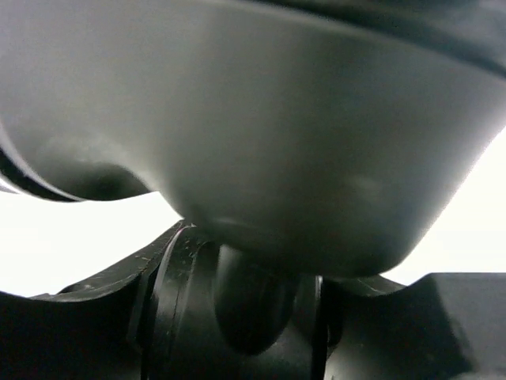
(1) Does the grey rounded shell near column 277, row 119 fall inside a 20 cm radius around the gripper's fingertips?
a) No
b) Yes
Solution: b)
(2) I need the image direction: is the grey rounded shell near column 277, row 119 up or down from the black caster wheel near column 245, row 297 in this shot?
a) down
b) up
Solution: b)
